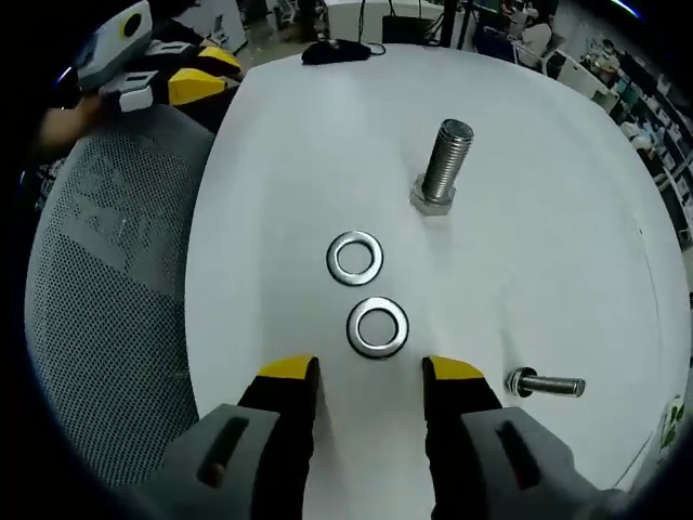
<question>Where along the depth axis is the spot at pixel (530,127), counting from the camera?</question>
<answer>Approximately 20.1cm.</answer>
<question>depth check: the spot at pixel (525,230) vs the spot at pixel (284,119), which is farther</question>
<answer>The spot at pixel (284,119).</answer>
<question>What's the spatial distance between the spot at pixel (408,388) and the spot at pixel (273,267)?</question>
<answer>Approximately 11.6cm.</answer>
<question>So how far is the spot at pixel (525,230) from the spot at pixel (530,127)?</question>
<answer>Approximately 18.4cm.</answer>
<question>What's the camera's distance to the spot at pixel (408,388)?</question>
<answer>Approximately 11.6cm.</answer>
<question>Measure the straight-line distance from the spot at pixel (305,211) to the spot at pixel (547,302).</question>
<answer>Approximately 19.4cm.</answer>
